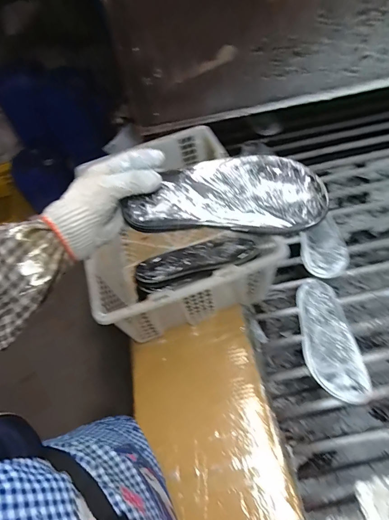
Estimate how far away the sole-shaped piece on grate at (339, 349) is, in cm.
65.9
